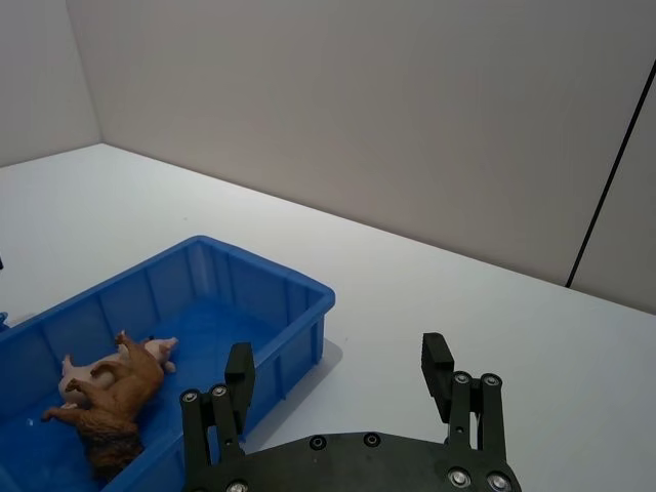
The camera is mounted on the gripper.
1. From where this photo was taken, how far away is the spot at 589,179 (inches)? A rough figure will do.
The spot at 589,179 sits about 16 inches away.
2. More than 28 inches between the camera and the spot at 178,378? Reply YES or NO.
NO
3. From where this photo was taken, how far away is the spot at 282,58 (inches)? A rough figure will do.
Somewhere near 22 inches.
